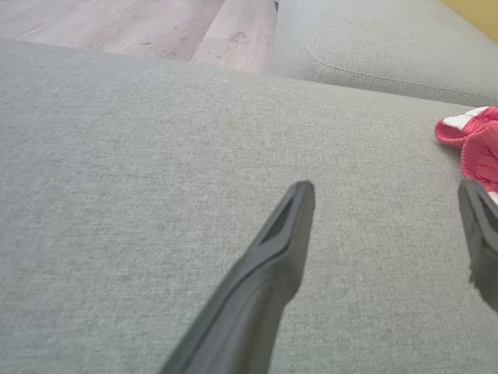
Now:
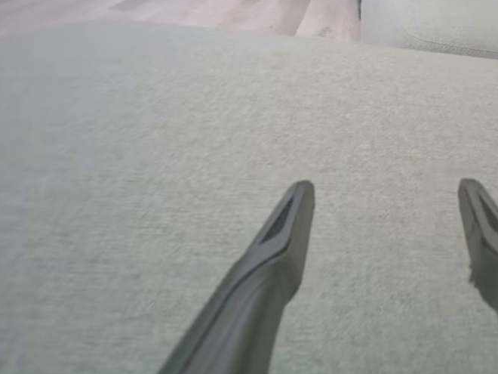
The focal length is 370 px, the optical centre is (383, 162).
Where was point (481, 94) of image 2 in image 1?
[365, 148]
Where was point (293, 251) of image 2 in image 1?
on the gripper
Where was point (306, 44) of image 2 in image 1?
[168, 77]
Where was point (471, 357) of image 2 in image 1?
out of view
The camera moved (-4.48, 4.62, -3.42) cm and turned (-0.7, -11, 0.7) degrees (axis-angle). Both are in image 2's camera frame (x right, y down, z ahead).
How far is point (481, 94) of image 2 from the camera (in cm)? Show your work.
In image 1: (365, 148)
Lens distortion: small
Corrected for the turn = (365, 148) rotated by (0.7, 11, -0.7) degrees = (436, 143)
Shift in y = 143 − 94 = 49 px
Pixels from centre = 143 − 162 = -19 px
Depth = (focal length × move down − pixels from centre × move ahead) / shift = (370 × 4.62 − (-19) × (-3.42)) / 49 = (1709.4 − 64.98) / 49 = 1644.42 / 49 = 33.6 cm
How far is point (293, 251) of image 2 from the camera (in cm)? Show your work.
In image 1: it moves with the camera, so can't triangulate
Estimated depth ≈ 8.3 cm
